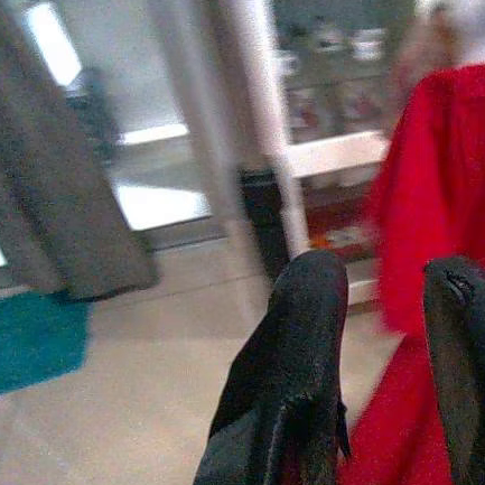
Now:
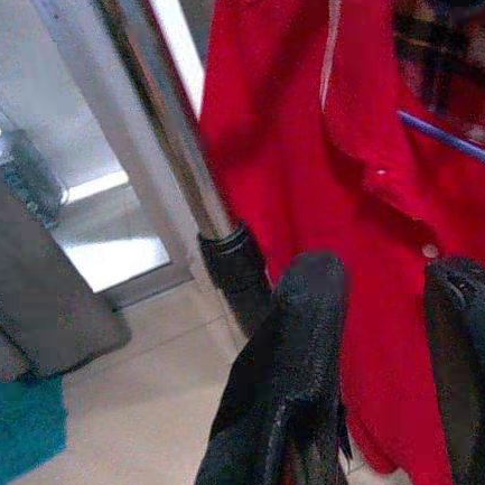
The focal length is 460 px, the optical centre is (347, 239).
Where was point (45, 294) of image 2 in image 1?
[90, 222]
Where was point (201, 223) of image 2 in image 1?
moved
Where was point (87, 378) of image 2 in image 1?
[114, 308]
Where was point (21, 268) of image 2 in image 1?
[74, 194]
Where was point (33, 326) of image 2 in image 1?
[75, 250]
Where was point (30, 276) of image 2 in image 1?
[81, 203]
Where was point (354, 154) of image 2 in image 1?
moved
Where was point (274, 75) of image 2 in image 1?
moved
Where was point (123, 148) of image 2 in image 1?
[184, 100]
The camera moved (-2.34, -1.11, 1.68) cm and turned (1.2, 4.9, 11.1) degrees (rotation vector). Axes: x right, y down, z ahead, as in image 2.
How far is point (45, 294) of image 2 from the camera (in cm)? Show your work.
In image 1: (90, 222)
Lens distortion: small
Corrected for the turn = (90, 222) rotated by (-1.2, -4.9, -11.1) degrees = (38, 287)
Parallax in x = 38 - 45 = -7 px, too small to triangulate
Depth by eye ≈ 91.0 cm
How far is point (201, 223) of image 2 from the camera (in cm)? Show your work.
In image 1: it moved, so can't triangulate
Depth by eye ≈ 18.6 cm
